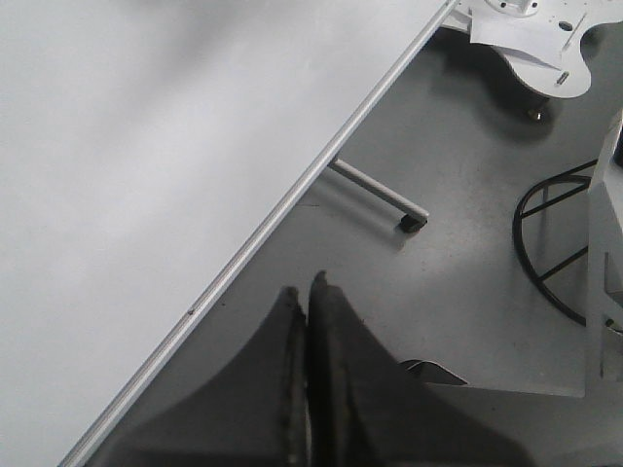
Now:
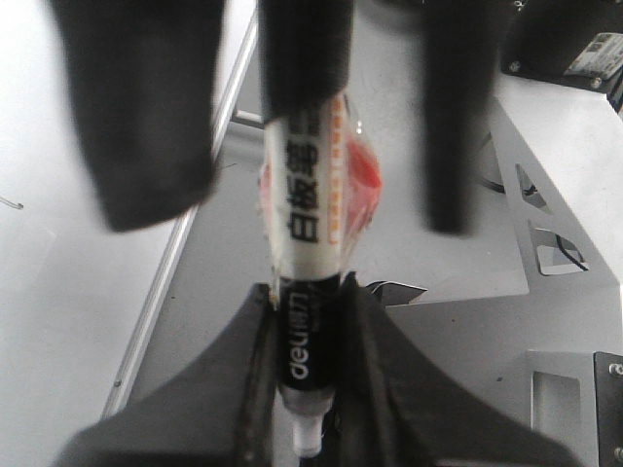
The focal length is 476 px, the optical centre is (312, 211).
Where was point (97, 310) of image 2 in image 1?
[200, 244]
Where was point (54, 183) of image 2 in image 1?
[211, 127]
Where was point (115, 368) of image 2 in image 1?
[194, 300]
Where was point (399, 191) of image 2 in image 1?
[466, 281]
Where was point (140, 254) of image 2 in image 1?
[247, 214]
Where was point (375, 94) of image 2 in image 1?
[468, 185]
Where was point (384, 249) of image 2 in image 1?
[436, 332]
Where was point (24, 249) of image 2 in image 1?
[172, 168]
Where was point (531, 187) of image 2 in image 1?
[616, 281]
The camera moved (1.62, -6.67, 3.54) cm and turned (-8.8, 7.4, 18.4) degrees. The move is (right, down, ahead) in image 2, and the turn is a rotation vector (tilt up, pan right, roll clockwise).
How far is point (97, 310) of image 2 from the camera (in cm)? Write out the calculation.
Same point in image 1: (200, 244)
Lens distortion: small
With the camera's turn undone = (200, 244) rotated by (8.8, -7.4, -18.4) degrees = (140, 217)
Shift in y = 217 - 310 = -93 px
Pixels from centre = 217 - 211 = 6 px
Depth = (focal length * move down - pixels from centre * move ahead) / shift = (476 * (-6.67) - 6 * 3.54) / (-93) = (-3174.92 - 21.24) / (-93) = -3196.16 / (-93) = 34.4 cm
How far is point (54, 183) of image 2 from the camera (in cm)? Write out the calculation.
Same point in image 1: (211, 127)
Lens distortion: small
With the camera's turn undone = (211, 127) rotated by (8.8, -7.4, -18.4) degrees = (105, 95)
Shift in y = 95 - 183 = -88 px
Pixels from centre = 95 - 211 = -116 px
Depth = (focal length * move down - pixels from centre * move ahead) / shift = (476 * (-6.67) - (-116) * 3.54) / (-88) = (-3174.92 - (-410.64)) / (-88) = -2764.28 / (-88) = 31.4 cm
